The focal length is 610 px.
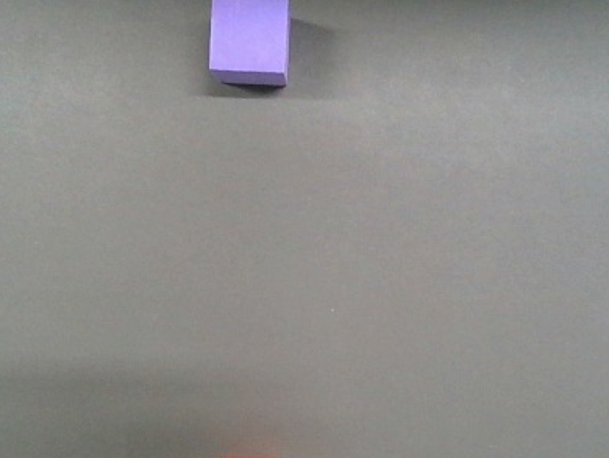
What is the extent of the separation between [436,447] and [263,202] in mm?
287

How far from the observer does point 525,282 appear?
0.561m

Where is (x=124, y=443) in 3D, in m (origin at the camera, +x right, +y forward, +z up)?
(-0.176, 0.572, -0.209)

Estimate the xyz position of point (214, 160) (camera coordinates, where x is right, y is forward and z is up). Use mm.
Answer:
(-82, 556, 62)

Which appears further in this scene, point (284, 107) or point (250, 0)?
point (284, 107)

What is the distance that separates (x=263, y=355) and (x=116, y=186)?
208mm

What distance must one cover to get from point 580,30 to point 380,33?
0.177m

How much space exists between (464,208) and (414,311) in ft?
0.345

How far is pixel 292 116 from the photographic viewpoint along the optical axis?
1.817 feet

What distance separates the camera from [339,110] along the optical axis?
21.79 inches

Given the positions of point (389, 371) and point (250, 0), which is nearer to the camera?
point (250, 0)

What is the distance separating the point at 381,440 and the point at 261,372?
13.3cm

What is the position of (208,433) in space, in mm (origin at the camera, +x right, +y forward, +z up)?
(-93, 571, -198)

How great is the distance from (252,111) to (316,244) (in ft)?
0.438

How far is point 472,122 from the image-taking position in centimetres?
55.3

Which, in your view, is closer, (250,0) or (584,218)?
(250,0)

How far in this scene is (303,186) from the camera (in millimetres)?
557

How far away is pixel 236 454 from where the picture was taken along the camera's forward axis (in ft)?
1.875

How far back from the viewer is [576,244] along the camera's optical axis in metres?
0.558

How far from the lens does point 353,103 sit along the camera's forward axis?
0.553 meters

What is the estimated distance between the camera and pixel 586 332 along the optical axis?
563 mm
